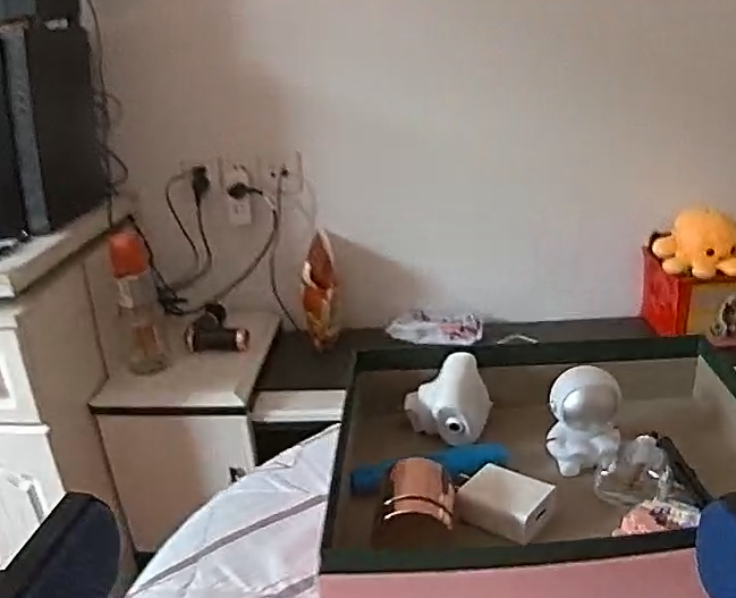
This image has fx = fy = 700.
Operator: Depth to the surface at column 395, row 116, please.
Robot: About 134 cm.
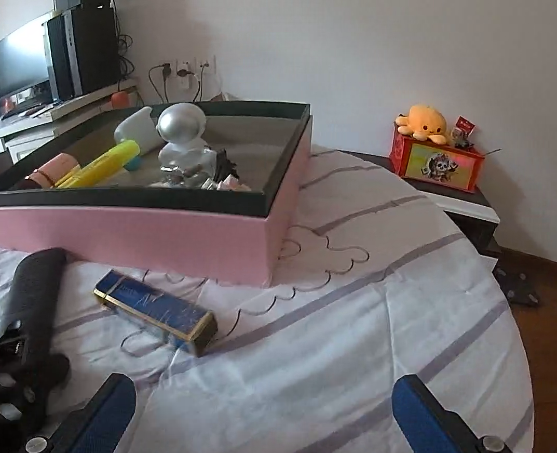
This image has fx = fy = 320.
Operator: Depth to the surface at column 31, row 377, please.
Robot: About 10 cm.
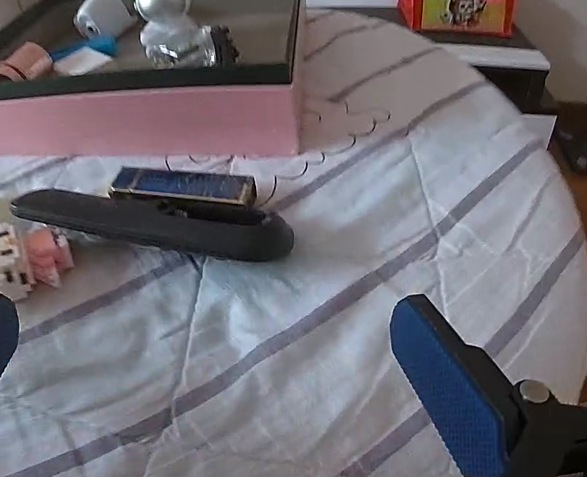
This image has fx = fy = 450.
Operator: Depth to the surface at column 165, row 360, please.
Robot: About 17 cm.
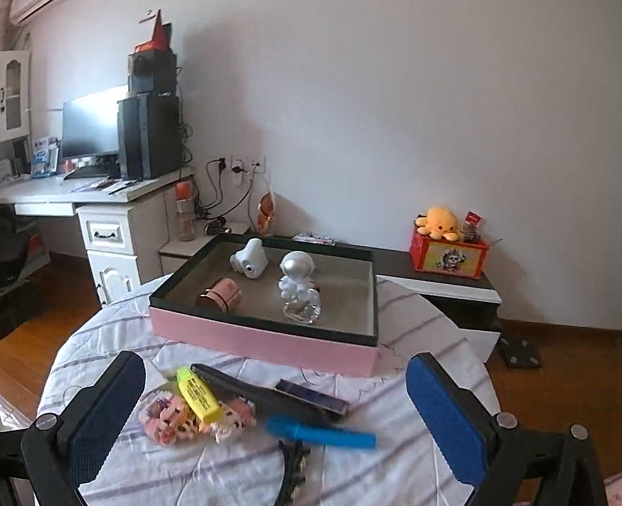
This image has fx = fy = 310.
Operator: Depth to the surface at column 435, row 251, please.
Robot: About 123 cm.
